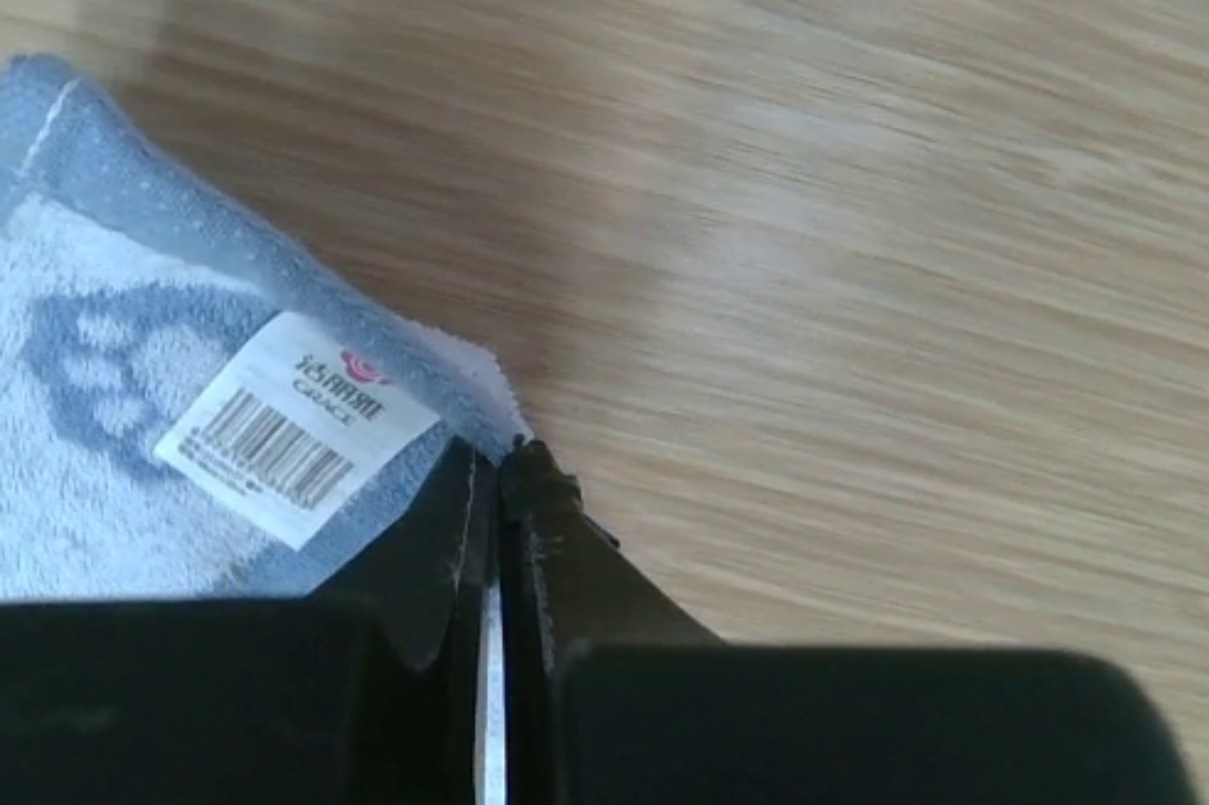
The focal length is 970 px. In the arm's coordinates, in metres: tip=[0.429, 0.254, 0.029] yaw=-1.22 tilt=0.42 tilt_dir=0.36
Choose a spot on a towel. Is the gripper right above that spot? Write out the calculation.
Towel: at (87, 427)
Where the gripper would land: (499, 426)
Error right in the image ≈ -0.063 m
Error up in the image ≈ 0.004 m
Image right, in the arm's axes = (cos(yaw), sin(yaw)) = (cos(-1.22), sin(-1.22)) = (0.344, -0.939)
Image up, in the arm's axes = (-sin(yaw), cos(yaw)) = (0.939, 0.344)
Move = error right * image right + error up * image up = -0.063 * (0.344, -0.939) + 0.004 * (0.939, 0.344) = (-0.018, 0.061) m
Target = tip + move = (0.429, 0.254) + (-0.018, 0.061) = (0.411, 0.315) m
Distance to move = sqrt((-0.018)^2 + 0.061^2) = 0.064 m
Lined up (within 0.02 m)? 0.064 >= 0.02, so no
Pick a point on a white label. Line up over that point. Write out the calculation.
White label: at (296, 422)
Where the gripper would land: (499, 426)
Error right in the image ≈ -0.030 m
Error up in the image ≈ 0.006 m
Image right, in the arm's axes = (cos(yaw), sin(yaw)) = (cos(-1.22), sin(-1.22)) = (0.344, -0.939)
Image up, in the arm's axes = (-sin(yaw), cos(yaw)) = (0.939, 0.344)
Move = error right * image right + error up * image up = -0.030 * (0.344, -0.939) + 0.006 * (0.939, 0.344) = (-0.005, 0.030) m
Target = tip + move = (0.429, 0.254) + (-0.005, 0.030) = (0.424, 0.284) m
Distance to move = sqrt((-0.005)^2 + 0.030^2) = 0.030 m
Already lined up (within 0.02 m)? 0.030 >= 0.02, so no
